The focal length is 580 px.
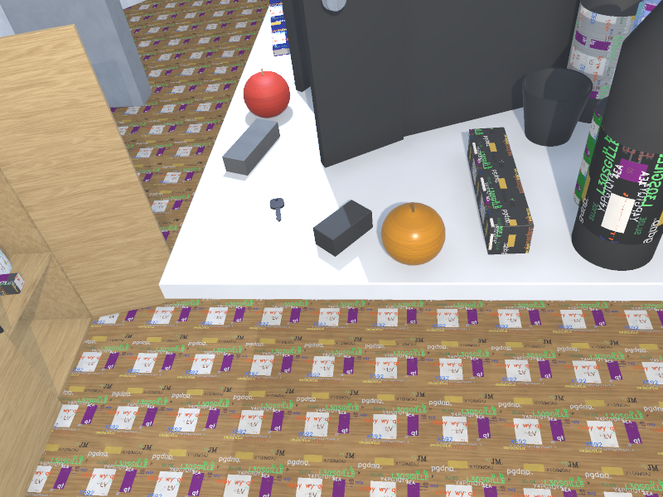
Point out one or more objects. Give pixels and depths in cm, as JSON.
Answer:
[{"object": "cup", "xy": [554, 114], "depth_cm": 75.3}, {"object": "key", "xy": [277, 206], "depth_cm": 76.0}, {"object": "box", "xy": [343, 228], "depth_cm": 68.0}]

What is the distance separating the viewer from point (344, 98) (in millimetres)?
751

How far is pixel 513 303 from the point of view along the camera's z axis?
1672mm

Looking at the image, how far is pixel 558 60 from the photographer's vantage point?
0.834 m

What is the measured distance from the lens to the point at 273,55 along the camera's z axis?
3.520ft

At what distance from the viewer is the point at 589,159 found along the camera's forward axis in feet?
2.155

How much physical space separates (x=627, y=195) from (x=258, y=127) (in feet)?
1.682

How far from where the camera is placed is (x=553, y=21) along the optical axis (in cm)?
78.8

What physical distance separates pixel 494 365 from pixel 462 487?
345mm

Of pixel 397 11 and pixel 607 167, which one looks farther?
pixel 397 11

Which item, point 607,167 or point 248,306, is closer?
point 607,167

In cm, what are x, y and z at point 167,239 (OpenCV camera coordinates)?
(-57.1, -3.0, 201.7)

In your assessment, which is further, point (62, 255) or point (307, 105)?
point (62, 255)

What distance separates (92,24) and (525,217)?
234.7 centimetres

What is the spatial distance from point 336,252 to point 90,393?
1.200 metres

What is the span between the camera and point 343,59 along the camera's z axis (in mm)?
715

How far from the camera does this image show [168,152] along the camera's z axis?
2.402 m

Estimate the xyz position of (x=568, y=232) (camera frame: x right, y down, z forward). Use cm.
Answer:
(27.8, -1.9, 67.9)
